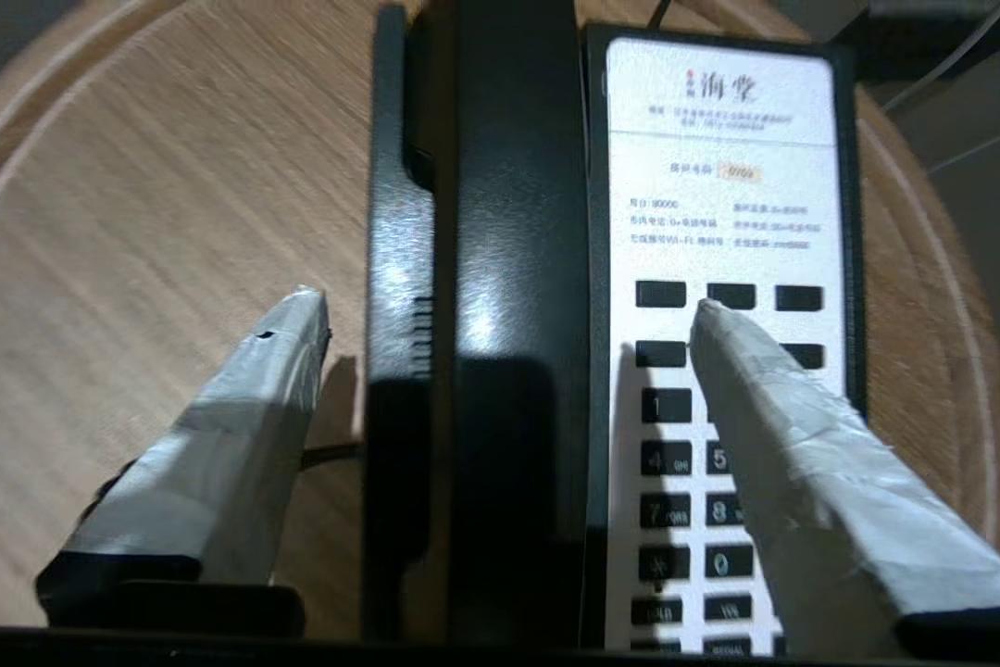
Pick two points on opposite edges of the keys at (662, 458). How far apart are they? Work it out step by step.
Real size ≈ 1.6 cm
Edge pixels: (641, 458), (691, 458)
Size in the image = 691 - 641 = 50 px
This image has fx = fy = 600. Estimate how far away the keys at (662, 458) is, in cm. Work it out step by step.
Distance = focal length · real size / size in the image = 600 · 1.6 / 50 = 19.2 cm
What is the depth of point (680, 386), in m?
0.189
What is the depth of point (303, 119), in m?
0.230
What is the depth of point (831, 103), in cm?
20.1
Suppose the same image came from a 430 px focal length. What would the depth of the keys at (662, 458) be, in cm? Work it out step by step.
Distance = focal length · real size / size in the image = 430 · 1.6 / 50 = 13.8 cm
